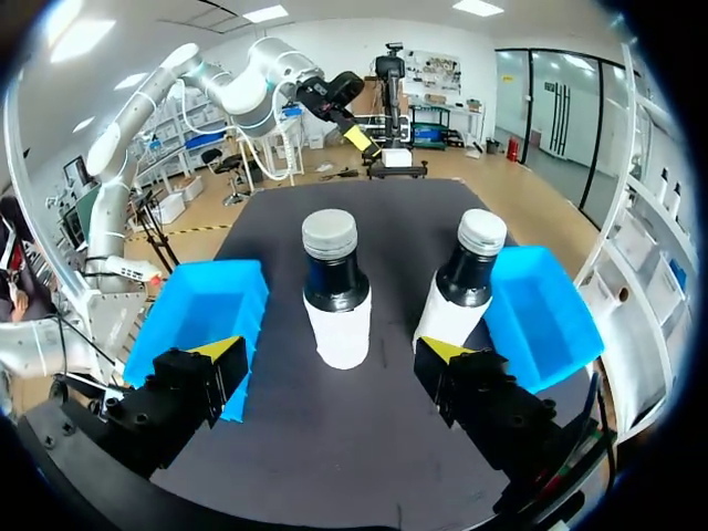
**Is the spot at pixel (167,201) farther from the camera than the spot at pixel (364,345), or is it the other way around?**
spot at pixel (167,201)

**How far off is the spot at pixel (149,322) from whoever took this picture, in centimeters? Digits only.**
24.9

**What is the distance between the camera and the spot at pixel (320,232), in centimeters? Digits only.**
15.7

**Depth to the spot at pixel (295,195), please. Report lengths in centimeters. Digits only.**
64.1

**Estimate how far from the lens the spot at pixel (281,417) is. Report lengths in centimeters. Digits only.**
22.5

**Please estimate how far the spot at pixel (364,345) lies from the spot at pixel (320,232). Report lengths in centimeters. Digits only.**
15.9

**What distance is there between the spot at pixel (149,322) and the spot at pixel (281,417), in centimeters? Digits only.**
23.1

